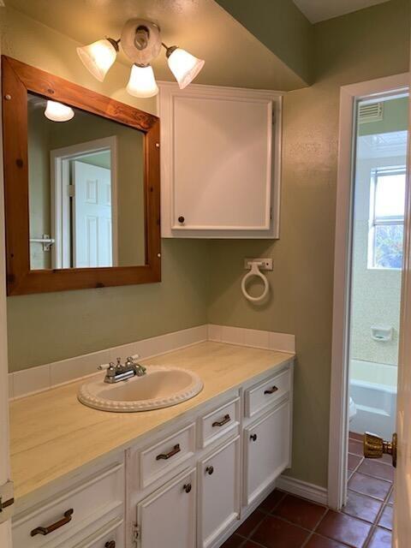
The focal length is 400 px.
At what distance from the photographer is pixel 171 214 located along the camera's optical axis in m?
2.04

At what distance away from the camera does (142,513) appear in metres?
1.26

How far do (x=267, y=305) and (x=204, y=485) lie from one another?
105 cm

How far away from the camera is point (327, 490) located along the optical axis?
214cm

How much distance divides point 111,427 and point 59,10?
1.45 meters

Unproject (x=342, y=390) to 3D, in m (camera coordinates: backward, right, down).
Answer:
(-2.08, 0.72, 0.61)

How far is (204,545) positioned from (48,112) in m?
1.80

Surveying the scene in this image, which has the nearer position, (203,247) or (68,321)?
(68,321)

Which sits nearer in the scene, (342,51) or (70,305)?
(70,305)

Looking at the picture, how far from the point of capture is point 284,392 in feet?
7.01

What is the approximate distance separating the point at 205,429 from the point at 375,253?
279cm

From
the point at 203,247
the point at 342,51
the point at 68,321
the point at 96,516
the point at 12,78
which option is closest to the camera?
the point at 96,516

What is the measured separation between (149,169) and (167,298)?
0.69m

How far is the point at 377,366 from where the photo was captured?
356 cm

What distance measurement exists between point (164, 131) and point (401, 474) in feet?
5.82

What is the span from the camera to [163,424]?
1.29 metres

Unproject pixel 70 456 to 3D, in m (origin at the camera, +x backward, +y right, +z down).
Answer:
(-1.07, -0.37, 0.50)

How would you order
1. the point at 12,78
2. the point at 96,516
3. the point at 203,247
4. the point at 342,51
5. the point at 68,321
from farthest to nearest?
the point at 203,247 → the point at 342,51 → the point at 68,321 → the point at 12,78 → the point at 96,516

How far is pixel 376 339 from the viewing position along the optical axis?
141 inches

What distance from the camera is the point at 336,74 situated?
6.59 ft

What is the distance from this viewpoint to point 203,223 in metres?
2.07

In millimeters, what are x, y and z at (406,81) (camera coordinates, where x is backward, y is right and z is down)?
(-1822, 926, -886)

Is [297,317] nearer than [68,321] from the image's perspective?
No
